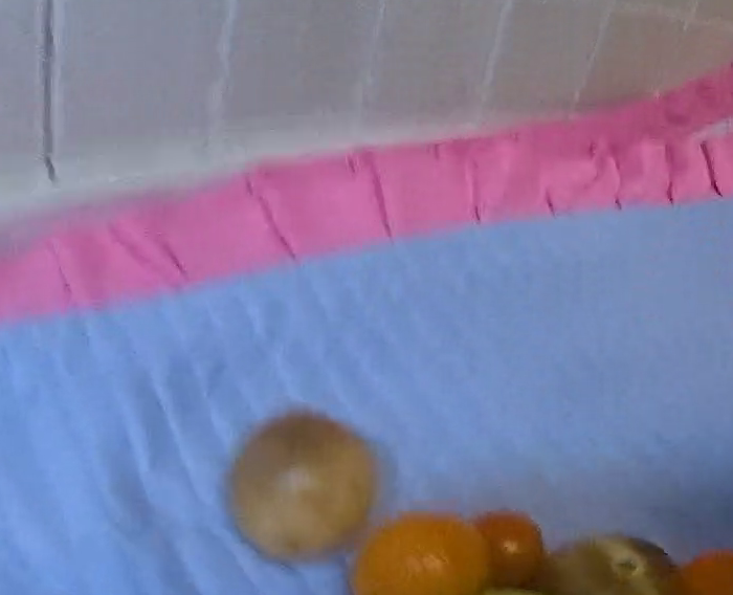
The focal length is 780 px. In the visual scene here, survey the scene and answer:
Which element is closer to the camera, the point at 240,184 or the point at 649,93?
the point at 240,184

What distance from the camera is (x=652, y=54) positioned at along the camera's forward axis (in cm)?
46.0

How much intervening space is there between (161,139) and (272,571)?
209 mm

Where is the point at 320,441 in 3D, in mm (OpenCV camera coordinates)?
(-13, 40, 218)

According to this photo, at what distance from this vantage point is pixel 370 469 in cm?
22.4

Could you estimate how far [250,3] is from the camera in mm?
324

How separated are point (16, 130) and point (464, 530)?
0.242 meters

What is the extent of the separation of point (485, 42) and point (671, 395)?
207 millimetres

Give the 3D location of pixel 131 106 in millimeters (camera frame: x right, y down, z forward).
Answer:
(-103, -86, 326)

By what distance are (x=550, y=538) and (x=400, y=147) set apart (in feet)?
0.710

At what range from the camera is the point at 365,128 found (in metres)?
0.395

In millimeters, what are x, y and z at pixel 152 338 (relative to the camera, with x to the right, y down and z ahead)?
(-78, 13, 278)

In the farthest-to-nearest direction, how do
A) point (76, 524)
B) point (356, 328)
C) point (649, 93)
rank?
point (649, 93)
point (356, 328)
point (76, 524)

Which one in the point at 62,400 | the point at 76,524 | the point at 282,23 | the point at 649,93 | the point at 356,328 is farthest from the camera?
the point at 649,93

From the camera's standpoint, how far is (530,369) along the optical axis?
309 mm

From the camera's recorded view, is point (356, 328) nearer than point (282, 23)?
Yes

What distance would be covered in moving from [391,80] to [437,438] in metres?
0.197

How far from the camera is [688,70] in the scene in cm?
48.4

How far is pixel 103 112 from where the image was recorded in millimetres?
321

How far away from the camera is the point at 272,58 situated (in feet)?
1.138

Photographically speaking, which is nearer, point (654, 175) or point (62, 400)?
point (62, 400)

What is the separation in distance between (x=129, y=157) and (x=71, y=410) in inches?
5.34

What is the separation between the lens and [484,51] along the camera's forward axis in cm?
40.2
